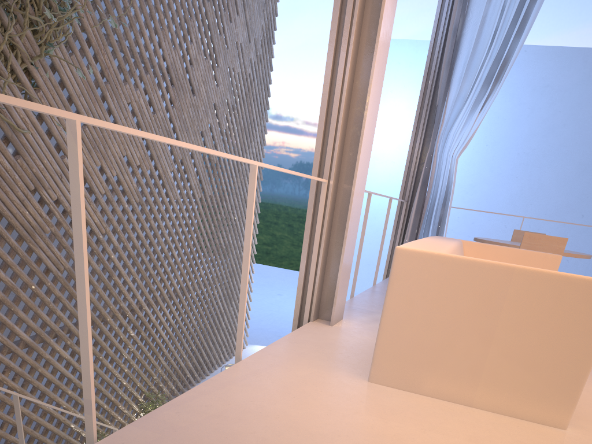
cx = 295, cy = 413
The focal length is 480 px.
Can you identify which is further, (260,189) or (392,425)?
(260,189)

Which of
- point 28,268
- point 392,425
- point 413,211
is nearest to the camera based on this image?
point 392,425

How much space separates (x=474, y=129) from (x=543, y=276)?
8.23ft

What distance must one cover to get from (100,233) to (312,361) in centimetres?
207

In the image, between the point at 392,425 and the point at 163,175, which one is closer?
the point at 392,425

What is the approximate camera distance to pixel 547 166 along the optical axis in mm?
7942

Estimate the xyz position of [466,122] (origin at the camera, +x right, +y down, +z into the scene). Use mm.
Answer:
(1062, -1815, 2967)

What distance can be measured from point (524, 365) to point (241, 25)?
4340mm

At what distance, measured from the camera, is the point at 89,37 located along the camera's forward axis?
2403 mm

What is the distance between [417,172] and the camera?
3185mm

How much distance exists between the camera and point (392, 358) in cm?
123

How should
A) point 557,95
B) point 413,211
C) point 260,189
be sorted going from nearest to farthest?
1. point 413,211
2. point 260,189
3. point 557,95

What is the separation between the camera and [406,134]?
27.8ft

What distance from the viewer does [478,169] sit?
8295 mm

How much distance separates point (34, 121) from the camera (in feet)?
7.15

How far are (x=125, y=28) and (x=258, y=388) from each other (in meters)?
2.70

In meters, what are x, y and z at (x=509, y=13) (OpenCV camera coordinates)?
(1.22, -2.29, 2.72)

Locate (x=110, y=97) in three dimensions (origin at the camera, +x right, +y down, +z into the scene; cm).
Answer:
(-103, -174, 262)

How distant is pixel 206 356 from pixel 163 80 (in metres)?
2.30

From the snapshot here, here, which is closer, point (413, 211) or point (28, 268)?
point (413, 211)

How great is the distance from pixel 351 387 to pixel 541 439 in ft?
1.49

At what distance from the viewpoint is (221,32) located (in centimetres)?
368

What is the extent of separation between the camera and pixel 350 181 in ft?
5.41
